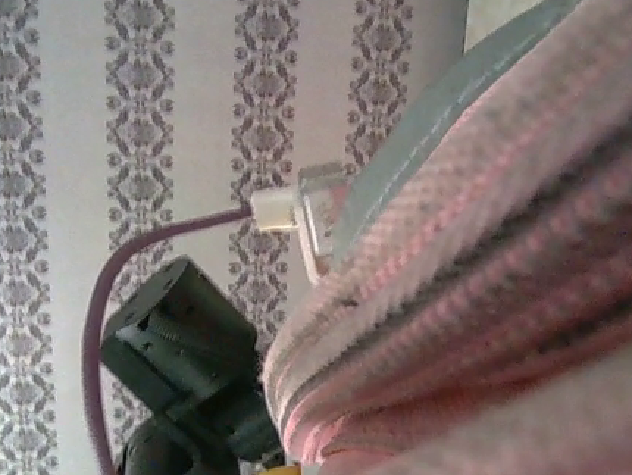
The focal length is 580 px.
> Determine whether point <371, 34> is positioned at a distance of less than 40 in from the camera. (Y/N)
Y
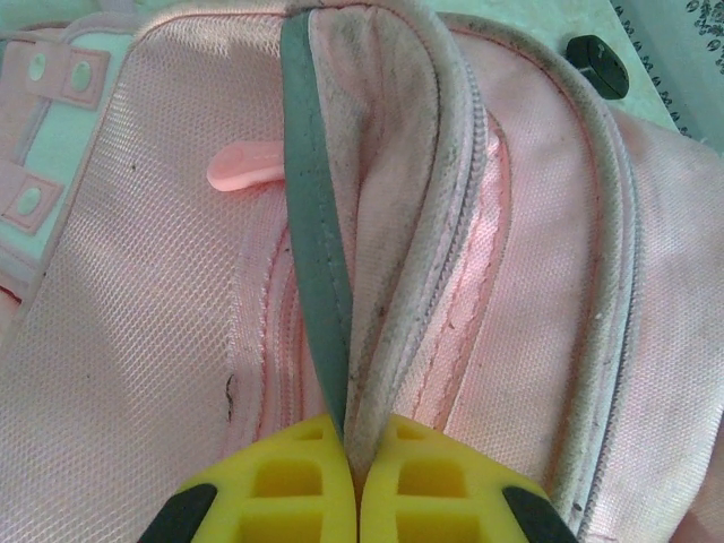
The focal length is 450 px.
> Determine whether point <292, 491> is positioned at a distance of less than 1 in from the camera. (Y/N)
N
